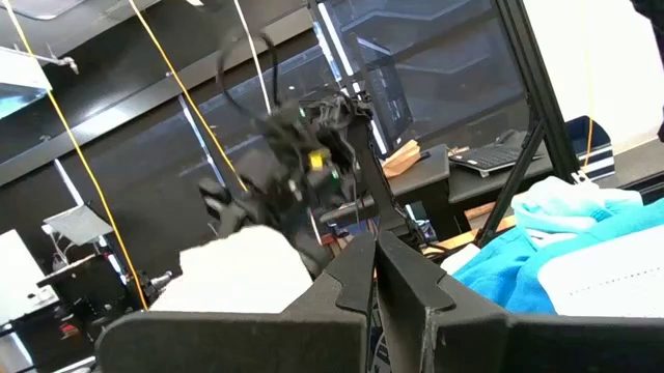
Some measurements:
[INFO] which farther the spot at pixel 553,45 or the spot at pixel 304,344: The spot at pixel 553,45
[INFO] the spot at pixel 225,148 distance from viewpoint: 3.25 m
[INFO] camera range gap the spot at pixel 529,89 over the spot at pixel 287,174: 0.30 m
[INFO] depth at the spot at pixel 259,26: 3.10 m
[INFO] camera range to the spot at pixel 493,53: 2.96 m
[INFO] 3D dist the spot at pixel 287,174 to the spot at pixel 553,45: 3.33 m
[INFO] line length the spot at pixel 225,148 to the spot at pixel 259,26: 1.19 m
